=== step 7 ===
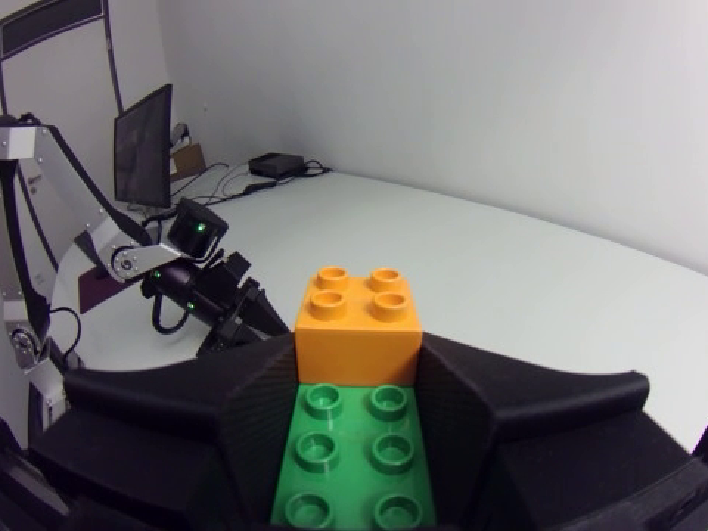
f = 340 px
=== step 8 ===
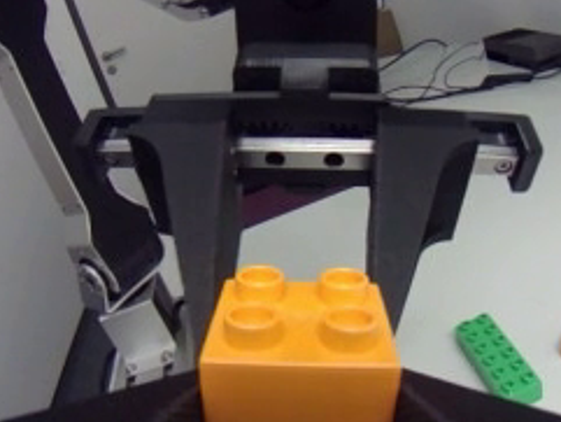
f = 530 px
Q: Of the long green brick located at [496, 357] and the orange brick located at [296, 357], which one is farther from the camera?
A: The long green brick is farther.
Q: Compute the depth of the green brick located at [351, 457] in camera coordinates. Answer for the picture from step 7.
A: Close to 77 millimetres.
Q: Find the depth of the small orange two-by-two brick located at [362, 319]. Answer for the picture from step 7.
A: Roughly 91 millimetres from the viewpoint.
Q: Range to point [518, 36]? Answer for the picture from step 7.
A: About 486 millimetres from the camera.
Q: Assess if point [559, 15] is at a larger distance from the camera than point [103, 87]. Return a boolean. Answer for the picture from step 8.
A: False
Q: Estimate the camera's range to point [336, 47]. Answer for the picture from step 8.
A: Looks like 170 millimetres.
